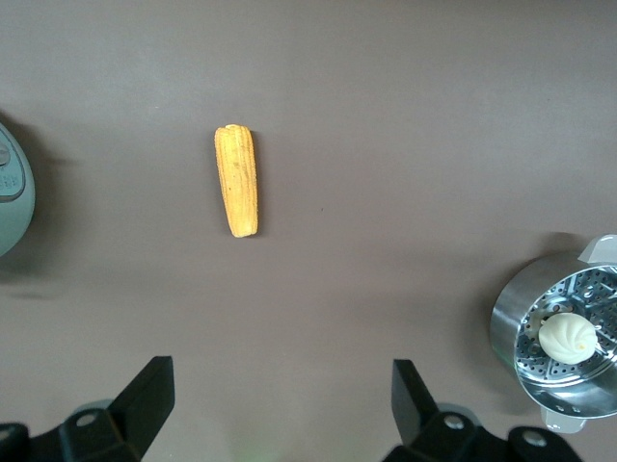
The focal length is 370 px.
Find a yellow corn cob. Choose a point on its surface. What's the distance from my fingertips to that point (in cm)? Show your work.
Where the fingertips would meet: pixel (286, 368), depth ≈ 16.4 cm
Yellow corn cob: pixel (232, 139), depth ≈ 49.8 cm
Forward = object depth - fingertip depth = 49.8 - 16.4 = 33.4 cm
Right of the fingertips ≈ -9.4 cm
Down from the fingertips ≈ -18.5 cm
Total distance = √(forward² + right² + down²) = √(33.4² + (-9.4)² + (-18.5)²) = 39.3 cm
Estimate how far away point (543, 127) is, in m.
0.537
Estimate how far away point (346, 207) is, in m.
0.563
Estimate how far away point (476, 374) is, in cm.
62.4
